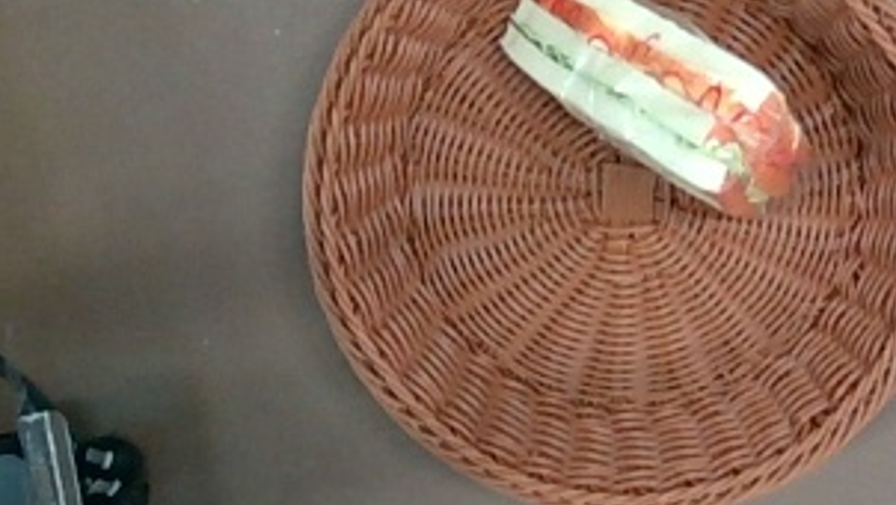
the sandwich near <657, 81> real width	5 cm
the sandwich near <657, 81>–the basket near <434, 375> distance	19 cm
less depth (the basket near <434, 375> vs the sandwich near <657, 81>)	The sandwich
